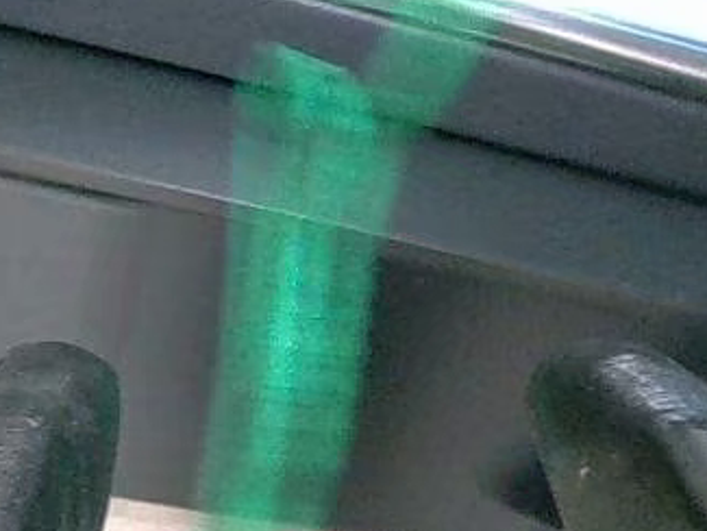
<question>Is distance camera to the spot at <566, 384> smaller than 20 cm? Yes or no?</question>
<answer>yes</answer>
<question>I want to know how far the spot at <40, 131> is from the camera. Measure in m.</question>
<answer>I'd estimate 0.552 m.</answer>
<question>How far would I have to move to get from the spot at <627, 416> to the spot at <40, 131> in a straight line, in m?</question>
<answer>Around 0.529 m.</answer>
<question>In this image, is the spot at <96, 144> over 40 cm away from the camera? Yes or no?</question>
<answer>yes</answer>
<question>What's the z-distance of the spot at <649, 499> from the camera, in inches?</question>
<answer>Around 3.0 in.</answer>
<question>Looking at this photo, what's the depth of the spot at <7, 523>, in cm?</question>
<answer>Depth: 6.0 cm.</answer>
